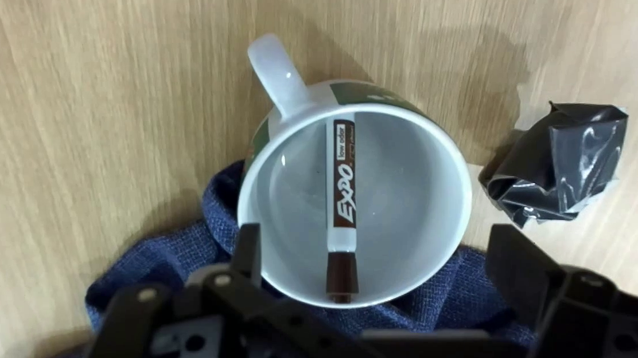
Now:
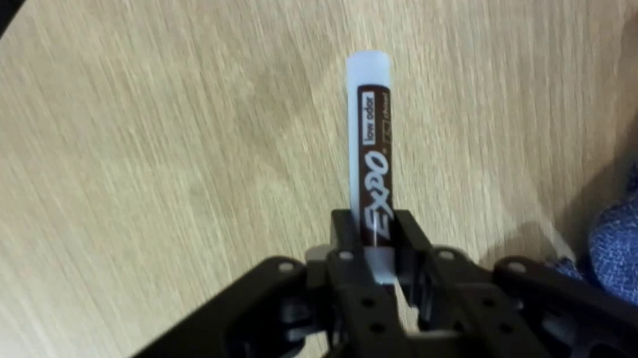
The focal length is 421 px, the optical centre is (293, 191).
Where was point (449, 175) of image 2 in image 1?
[128, 143]
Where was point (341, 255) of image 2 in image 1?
on the gripper
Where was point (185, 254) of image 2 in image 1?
out of view
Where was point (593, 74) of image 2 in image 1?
[233, 93]
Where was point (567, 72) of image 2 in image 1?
[215, 87]
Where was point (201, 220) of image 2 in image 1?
out of view
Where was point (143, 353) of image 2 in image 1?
on the gripper
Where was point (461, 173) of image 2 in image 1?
[137, 143]
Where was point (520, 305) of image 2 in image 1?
on the gripper
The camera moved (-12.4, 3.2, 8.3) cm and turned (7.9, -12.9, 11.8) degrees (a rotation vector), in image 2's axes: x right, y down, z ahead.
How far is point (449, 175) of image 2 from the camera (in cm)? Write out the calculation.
In image 1: (128, 143)
Lens distortion: small
Corrected for the turn = (128, 143) rotated by (-7.9, 12.9, -11.8) degrees = (230, 225)
Disparity in x = 230 - 449 = -219 px
Pixels from centre = 230 - 293 = -63 px
Depth = (focal length × move right - pixels from centre × move ahead) / disparity = (421 × (-12.4) - (-63) × 8.3) / (-219) = (-5220.4 - (-522.9)) / (-219) = -4697.5 / (-219) = 21.4 cm
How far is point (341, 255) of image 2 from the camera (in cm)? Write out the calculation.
In image 1: it moves with the camera, so can't triangulate
Depth ≈ 12.8 cm
